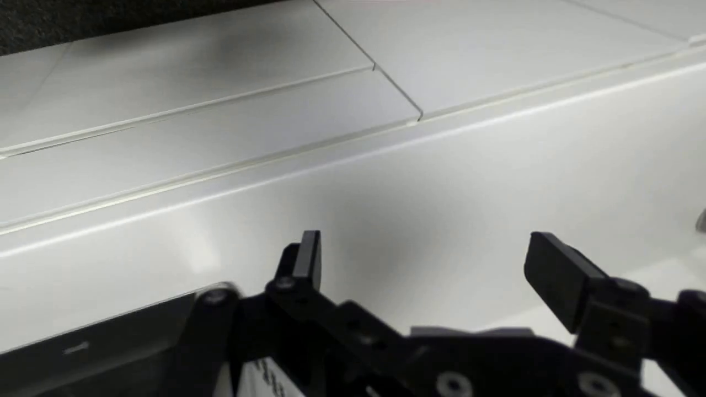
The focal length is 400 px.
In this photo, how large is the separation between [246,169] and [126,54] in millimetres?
630

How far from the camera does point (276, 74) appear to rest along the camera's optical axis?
720 mm

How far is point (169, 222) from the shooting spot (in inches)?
18.44

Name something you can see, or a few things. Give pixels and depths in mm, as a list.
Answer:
- microwave (83, 349): 509 mm

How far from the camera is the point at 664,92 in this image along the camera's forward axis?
59.5 centimetres

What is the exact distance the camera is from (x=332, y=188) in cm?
51.2

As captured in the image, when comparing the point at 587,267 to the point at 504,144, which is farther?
the point at 504,144

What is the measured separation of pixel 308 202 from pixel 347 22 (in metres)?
0.558

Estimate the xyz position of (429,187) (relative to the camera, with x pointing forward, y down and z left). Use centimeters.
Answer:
(56.3, -1.9, -10.3)

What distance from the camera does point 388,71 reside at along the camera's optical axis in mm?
667

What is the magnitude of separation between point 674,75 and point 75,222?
0.805m

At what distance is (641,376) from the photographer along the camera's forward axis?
8.2 centimetres

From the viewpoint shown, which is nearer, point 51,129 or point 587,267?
point 587,267

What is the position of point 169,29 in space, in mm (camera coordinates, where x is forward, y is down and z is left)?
(1040, -440, 477)

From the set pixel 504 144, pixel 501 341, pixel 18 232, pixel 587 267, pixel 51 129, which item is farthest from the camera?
pixel 51 129

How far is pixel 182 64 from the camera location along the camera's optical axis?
32.34 inches

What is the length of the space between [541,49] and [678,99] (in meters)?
0.214

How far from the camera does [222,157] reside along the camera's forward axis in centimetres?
52.9
